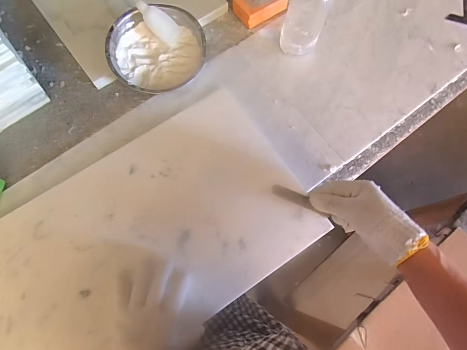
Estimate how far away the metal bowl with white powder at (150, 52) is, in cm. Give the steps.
Endpoints: (104, 49), (206, 49)
Actual size ≈ 17.7 cm
Size in the image = 206 − 104 = 102 px
Focal length ≈ 280 px
Distance from the camera = focal length × actual size ÷ size in the image = 280 × 17.7 ÷ 102 = 48.6 cm
